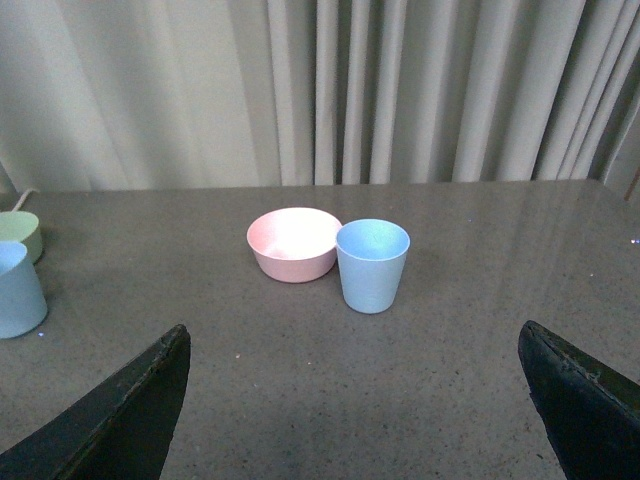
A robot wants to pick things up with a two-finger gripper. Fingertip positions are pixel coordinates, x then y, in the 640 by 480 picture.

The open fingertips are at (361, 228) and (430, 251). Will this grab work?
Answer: No

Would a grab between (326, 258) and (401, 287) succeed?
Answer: Yes

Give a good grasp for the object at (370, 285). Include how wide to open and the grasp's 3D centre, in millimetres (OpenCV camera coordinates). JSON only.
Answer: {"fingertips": [[329, 257], [413, 263]], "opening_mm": 90, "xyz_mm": [55, 17, 430]}

